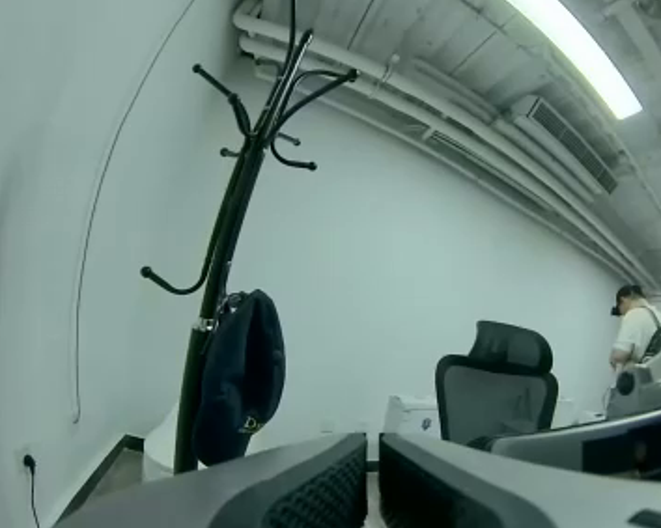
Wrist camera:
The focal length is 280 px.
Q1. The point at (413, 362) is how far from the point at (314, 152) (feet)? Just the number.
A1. 5.5

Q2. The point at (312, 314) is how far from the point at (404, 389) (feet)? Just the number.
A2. 2.9

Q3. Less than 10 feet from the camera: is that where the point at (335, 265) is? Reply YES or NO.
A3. YES

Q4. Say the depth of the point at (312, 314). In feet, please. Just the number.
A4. 5.9

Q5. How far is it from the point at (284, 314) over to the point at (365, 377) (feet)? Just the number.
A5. 2.3

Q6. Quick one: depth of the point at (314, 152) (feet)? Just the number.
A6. 6.4

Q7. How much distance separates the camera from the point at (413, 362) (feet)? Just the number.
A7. 6.3

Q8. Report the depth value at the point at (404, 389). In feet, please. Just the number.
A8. 6.2

